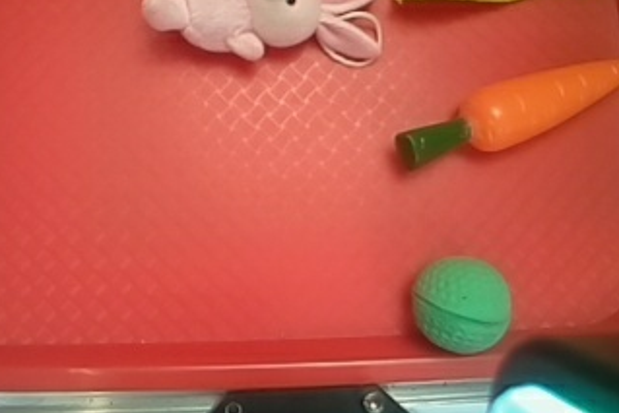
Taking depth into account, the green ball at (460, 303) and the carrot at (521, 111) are 9.2 cm apart.
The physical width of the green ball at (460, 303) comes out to 4.1 cm.
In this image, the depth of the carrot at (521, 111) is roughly 28.8 cm.
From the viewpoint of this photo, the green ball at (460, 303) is 26.6 cm away.
